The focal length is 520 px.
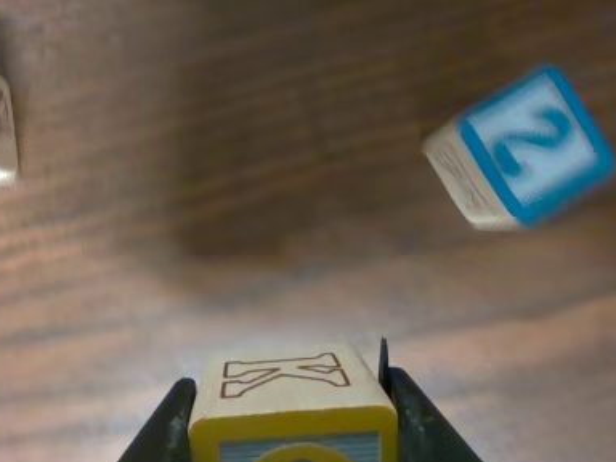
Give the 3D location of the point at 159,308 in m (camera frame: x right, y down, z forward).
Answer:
(-0.044, 0.023, 0.152)

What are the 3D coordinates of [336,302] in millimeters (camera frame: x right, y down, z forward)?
(8, 21, 156)

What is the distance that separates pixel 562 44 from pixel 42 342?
180 millimetres

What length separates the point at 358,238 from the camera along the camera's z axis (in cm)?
15.6

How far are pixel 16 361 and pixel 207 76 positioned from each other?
102 mm

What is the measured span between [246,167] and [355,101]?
38mm

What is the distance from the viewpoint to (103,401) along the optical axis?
0.495ft

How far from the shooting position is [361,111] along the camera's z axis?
0.157m

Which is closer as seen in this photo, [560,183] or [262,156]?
[560,183]

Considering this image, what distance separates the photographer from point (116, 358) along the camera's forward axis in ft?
0.497

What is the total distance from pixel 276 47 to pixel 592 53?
0.314ft

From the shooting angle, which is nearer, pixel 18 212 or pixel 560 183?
pixel 560 183

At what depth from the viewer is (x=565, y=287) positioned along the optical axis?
160mm

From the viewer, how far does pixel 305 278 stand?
155 mm

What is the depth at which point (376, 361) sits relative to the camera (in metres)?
0.157

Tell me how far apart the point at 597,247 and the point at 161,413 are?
13.9 centimetres

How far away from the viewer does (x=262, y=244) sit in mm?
155

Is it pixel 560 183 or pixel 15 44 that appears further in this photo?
pixel 15 44

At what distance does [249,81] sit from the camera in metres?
0.155

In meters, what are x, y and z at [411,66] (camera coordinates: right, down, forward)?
(0.031, -0.049, 0.158)

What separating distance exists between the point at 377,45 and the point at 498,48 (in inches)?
1.43
